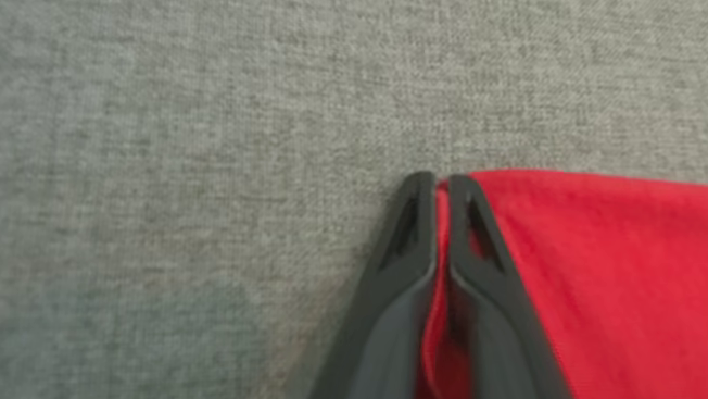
the spot at pixel x=494, y=92 depth estimate - 9.6 cm
the spot at pixel x=106, y=312 z-depth - 7.7 cm
the spot at pixel x=106, y=312 ↔ the spot at pixel x=382, y=354 distance - 3.8 cm
spatial distance the spot at pixel x=494, y=92 to the spot at pixel x=281, y=116 - 3.9 cm
